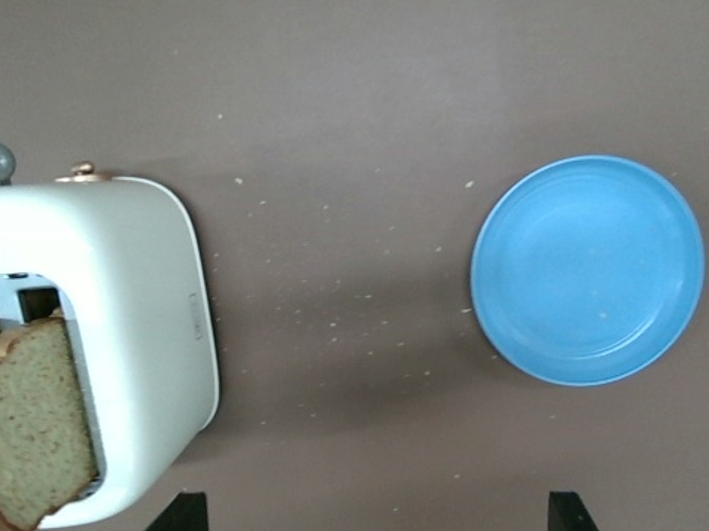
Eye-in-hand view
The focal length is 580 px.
To keep the toaster in view, which half of the photo should you cover, the left or right?
=> Right.
Which image half, right or left, should the arm drop a lid in so it shares a side with the toaster?
=> Left.
If I push the blue plate at pixel (587, 265) from its left side, will it move toward the centre or away from the centre of the photo?
=> Away from the centre.
